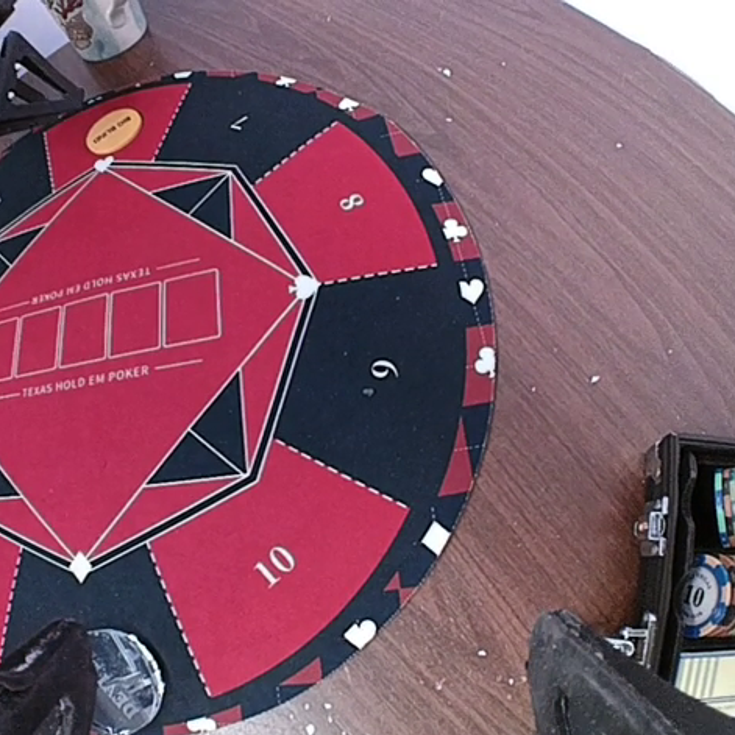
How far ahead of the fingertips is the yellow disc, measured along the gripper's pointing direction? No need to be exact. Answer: about 363mm
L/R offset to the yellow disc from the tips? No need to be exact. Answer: left: 150mm
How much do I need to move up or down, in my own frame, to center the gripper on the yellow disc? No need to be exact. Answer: up: 117mm
